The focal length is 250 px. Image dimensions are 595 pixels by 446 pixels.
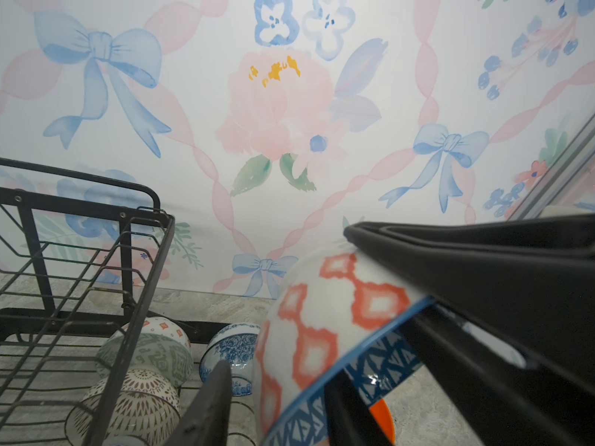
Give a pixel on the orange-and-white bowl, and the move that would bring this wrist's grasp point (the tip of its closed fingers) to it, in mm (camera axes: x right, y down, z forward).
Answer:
(162,328), offset (-163, 71, 207)

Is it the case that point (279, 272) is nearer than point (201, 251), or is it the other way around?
point (201, 251)

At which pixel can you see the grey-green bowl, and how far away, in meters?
[154,355], 0.287 meters

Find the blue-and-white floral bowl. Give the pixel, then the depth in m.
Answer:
[232, 348], 0.389 m

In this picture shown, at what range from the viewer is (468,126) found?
46.7 centimetres

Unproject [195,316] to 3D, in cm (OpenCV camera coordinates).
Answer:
(-19.6, 16.7, 45.9)

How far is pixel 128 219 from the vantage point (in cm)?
25.9

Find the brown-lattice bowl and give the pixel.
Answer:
[135, 401]

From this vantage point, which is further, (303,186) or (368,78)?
(303,186)

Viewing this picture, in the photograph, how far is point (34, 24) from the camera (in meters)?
0.28

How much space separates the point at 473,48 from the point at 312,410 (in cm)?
50.5

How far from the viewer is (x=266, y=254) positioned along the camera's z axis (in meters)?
0.52

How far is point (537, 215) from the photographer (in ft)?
1.82

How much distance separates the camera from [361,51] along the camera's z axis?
1.235 ft

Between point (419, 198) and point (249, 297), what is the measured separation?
1.356ft

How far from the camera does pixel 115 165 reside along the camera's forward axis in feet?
1.23

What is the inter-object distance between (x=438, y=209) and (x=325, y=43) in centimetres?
37.8

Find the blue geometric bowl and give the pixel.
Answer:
(316, 328)

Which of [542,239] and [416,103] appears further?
[416,103]

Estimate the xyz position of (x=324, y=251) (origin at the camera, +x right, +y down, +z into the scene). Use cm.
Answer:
(1.1, 1.2, 10.8)

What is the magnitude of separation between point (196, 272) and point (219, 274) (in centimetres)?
4.6

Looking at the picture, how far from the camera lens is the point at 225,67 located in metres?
0.35
